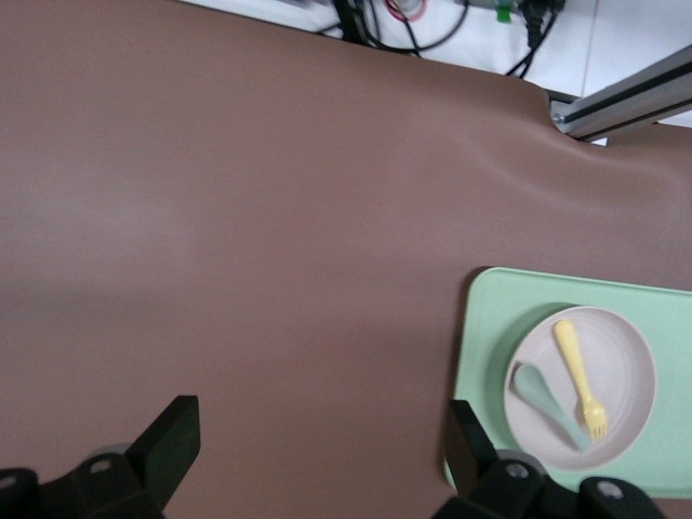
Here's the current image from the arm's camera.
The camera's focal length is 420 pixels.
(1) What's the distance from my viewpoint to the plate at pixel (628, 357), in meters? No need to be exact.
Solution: around 0.50 m
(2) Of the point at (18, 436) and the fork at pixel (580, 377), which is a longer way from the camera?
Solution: the fork at pixel (580, 377)
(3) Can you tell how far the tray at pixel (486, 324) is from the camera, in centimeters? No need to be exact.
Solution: around 48 cm
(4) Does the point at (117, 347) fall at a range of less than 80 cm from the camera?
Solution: yes
